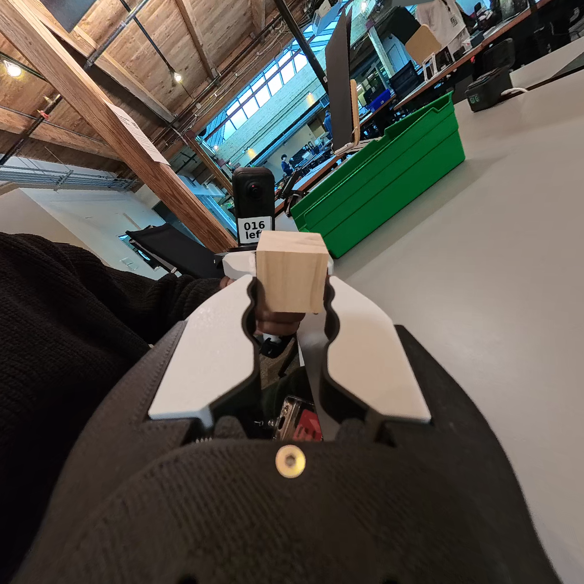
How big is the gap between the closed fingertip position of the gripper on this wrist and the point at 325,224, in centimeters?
28.8

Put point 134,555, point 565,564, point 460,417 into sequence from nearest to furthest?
point 134,555
point 460,417
point 565,564

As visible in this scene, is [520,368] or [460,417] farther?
[520,368]

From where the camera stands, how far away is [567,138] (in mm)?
274

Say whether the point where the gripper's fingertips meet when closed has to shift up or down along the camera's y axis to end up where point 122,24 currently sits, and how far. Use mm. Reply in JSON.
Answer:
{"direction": "up", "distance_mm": 2741}

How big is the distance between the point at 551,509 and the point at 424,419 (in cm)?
9.9

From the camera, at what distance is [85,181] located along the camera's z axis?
13.507 ft

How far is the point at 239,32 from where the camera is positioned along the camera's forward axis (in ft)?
15.375

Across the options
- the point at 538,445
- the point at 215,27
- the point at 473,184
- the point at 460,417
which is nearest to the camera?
the point at 460,417

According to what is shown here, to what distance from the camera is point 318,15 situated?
4649 millimetres

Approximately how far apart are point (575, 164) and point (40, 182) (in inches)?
201.57

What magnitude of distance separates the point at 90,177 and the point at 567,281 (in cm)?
573.8

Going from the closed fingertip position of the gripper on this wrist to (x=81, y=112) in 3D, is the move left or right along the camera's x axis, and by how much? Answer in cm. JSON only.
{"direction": "left", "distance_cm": 131.2}

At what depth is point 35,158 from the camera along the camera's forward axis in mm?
3550

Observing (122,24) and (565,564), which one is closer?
(565,564)

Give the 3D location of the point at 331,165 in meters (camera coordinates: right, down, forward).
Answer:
(0.294, -0.935, 1.812)

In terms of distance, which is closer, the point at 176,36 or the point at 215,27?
the point at 176,36

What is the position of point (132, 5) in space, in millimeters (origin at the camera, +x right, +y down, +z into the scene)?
(-1891, -3397, 2909)

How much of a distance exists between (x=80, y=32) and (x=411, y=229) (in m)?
4.212

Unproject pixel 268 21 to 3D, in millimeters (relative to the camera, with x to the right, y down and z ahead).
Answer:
(-462, -5377, 4864)

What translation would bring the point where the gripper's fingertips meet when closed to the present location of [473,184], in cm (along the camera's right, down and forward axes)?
(24.7, -13.9, 18.7)

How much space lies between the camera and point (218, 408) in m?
0.065

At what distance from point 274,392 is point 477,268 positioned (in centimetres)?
31.4

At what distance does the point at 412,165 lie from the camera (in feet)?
1.289

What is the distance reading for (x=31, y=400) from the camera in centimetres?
19.7

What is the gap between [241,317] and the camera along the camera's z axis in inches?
3.79

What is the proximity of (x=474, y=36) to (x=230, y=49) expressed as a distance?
194.07 inches
